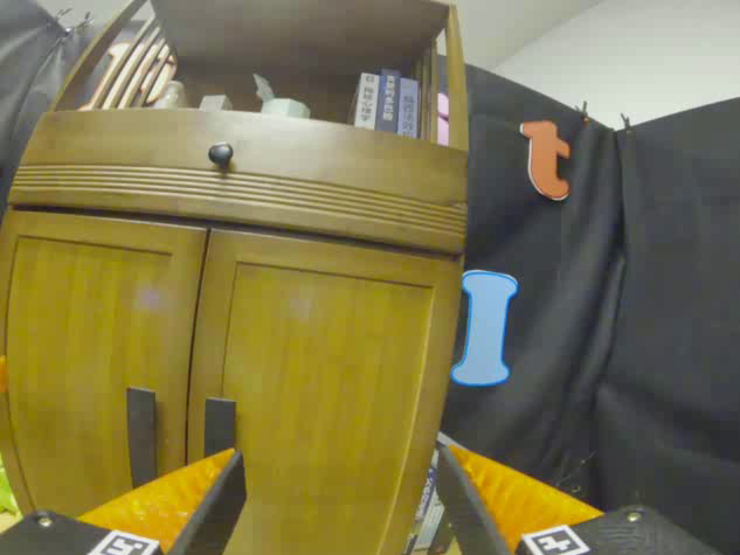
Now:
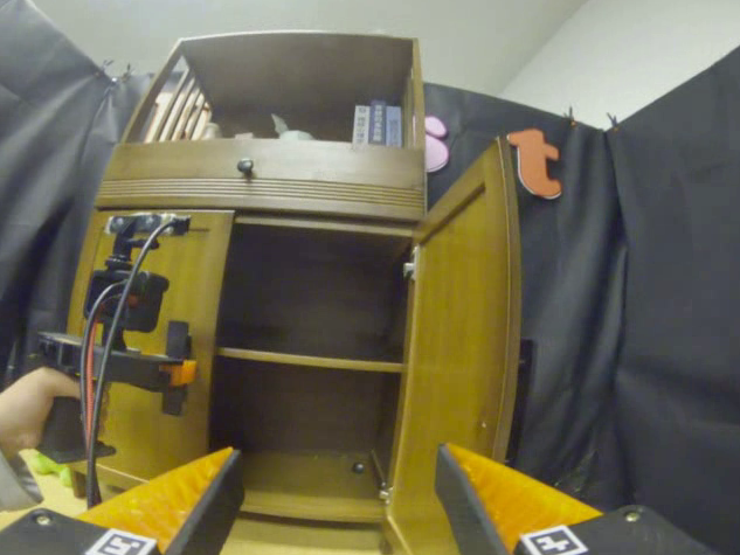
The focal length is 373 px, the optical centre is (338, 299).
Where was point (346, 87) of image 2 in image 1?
[354, 51]
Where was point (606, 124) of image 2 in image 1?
[618, 124]
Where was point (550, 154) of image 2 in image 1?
[561, 151]
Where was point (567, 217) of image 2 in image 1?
[572, 222]
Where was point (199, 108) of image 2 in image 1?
[161, 61]
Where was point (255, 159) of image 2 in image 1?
[233, 142]
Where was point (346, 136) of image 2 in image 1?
[347, 109]
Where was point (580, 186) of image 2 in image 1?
[588, 189]
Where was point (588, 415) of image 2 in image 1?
[568, 430]
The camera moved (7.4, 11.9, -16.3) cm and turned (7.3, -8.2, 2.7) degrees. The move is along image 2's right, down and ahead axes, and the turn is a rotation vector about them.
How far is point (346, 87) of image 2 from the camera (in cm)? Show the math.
Match in image 1: (354, 51)
Lens distortion: too large to triangulate
Depth ≈ 92.0 cm
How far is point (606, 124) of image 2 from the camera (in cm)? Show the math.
Match in image 1: (618, 124)
Lens distortion: too large to triangulate
Depth ≈ 112.5 cm
